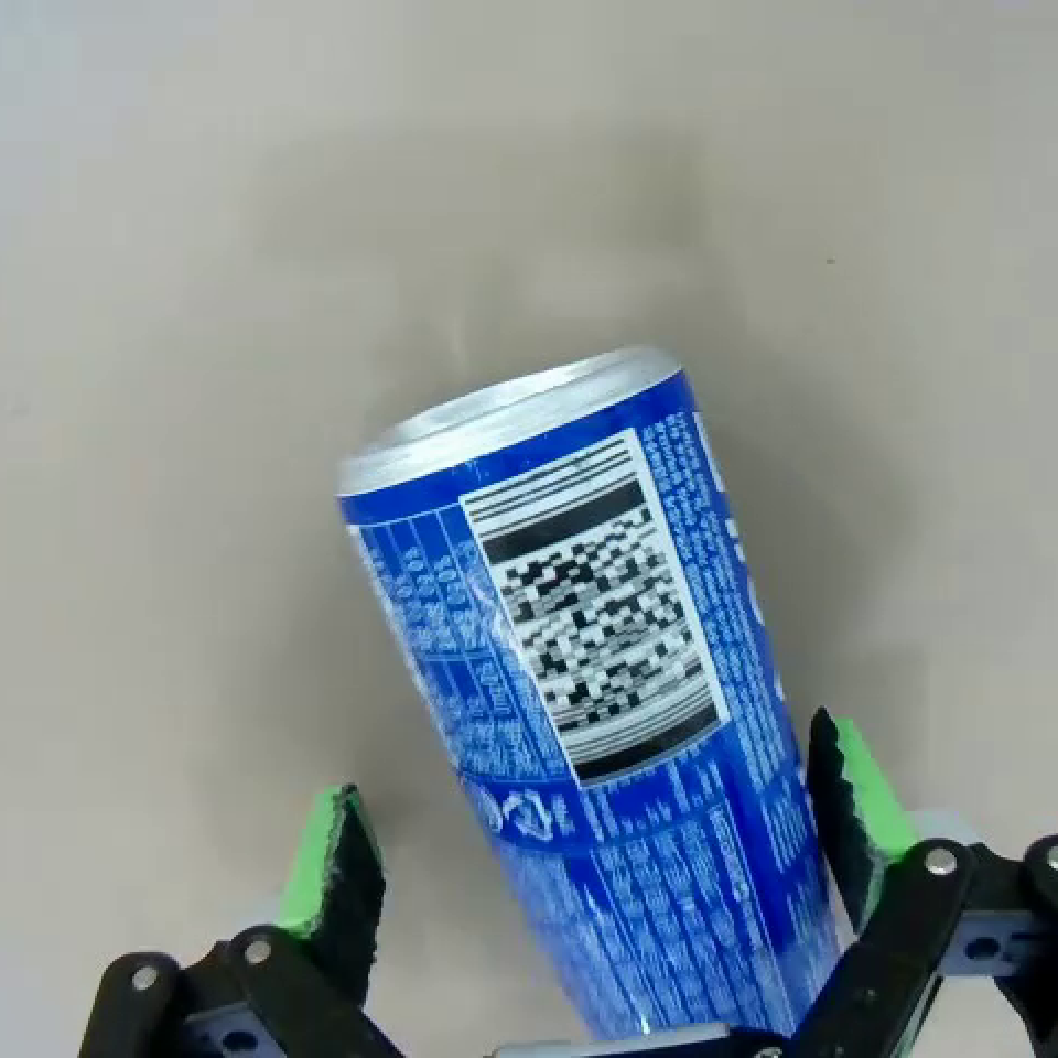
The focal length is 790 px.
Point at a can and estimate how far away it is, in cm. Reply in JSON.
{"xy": [543, 527], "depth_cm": 9.7}
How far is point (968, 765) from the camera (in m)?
0.165
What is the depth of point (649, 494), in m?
0.098
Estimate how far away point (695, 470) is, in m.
0.102
